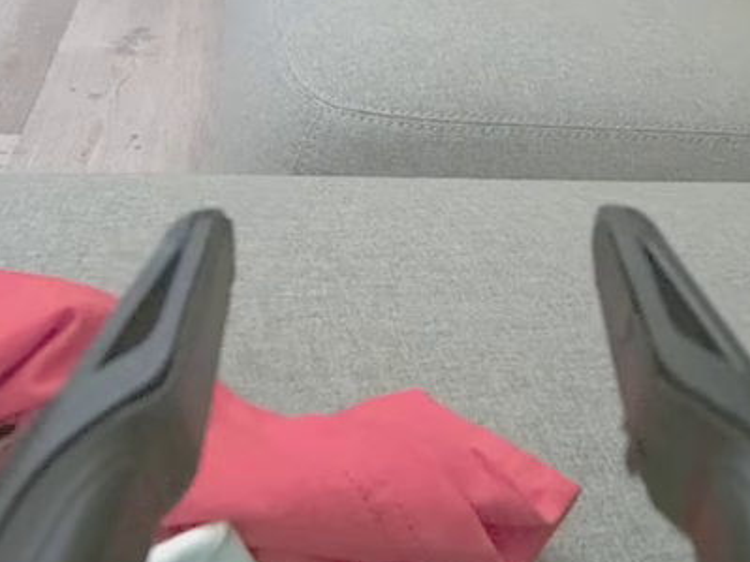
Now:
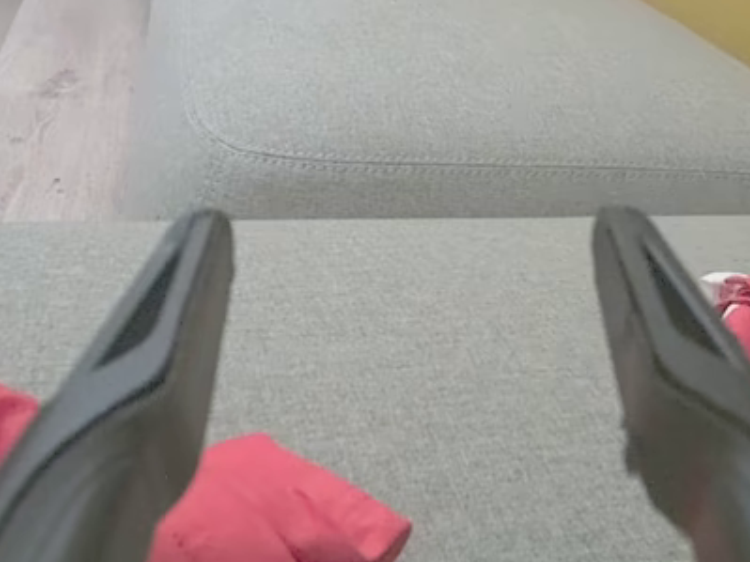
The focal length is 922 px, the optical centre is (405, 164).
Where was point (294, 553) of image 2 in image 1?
[477, 512]
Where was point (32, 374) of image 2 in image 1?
hidden
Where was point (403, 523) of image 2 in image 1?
[571, 485]
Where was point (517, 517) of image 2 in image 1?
hidden
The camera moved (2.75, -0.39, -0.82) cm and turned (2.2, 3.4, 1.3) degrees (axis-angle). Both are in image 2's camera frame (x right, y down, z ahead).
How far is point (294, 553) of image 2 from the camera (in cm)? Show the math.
Match in image 1: (477, 512)
Lens distortion: small
Without the rotation = (477, 512) rotated by (-2.2, -3.4, -1.3) degrees = (431, 551)
Parallax in x = 431 − 294 = 137 px
Pixels from centre = 431 − 405 = 26 px
Depth = (focal length × move right − pixels from centre × move ahead) / parallax = (922 × 2.75 − 26 × (-0.82)) / 137 = (2535.5 − (-21.32)) / 137 = 2556.82 / 137 = 18.7 cm
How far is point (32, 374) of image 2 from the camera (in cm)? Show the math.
Match in image 1: hidden, so can't triangulate
Depth ≈ 27.8 cm
